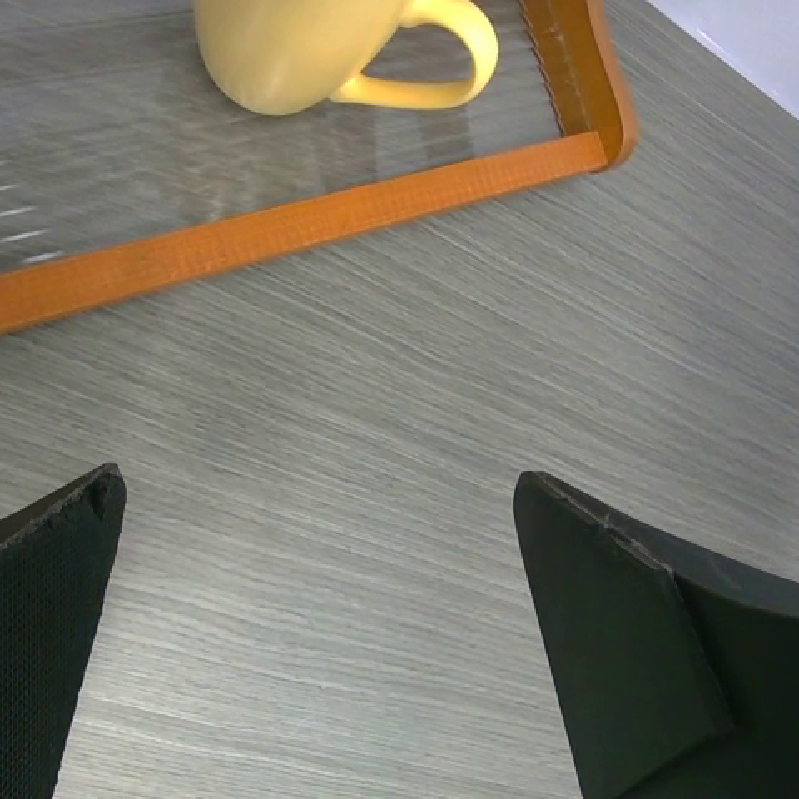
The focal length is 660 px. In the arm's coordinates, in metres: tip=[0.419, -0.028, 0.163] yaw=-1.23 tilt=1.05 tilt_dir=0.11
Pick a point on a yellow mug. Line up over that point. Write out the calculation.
Yellow mug: at (307, 50)
Spot straight below the gripper: (206, 485)
Offset right in the image: about 0.015 m
Offset up in the image: about 0.149 m
Image right, in the arm's axes = (cos(yaw), sin(yaw)) = (cos(-1.23), sin(-1.23)) = (0.334, -0.942)
Image up, in the arm's axes = (-sin(yaw), cos(yaw)) = (0.942, 0.334)
Move = offset right * image right + offset up * image up = 0.015 * (0.334, -0.942) + 0.149 * (0.942, 0.334) = (0.145, 0.036) m
New position = tip + move = (0.419, -0.028) + (0.145, 0.036) = (0.564, 0.008) m
Length of the move = sqrt(0.145^2 + 0.036^2) = 0.149 m
Lined up already (within 0.02 m)? 0.149 >= 0.02, so no
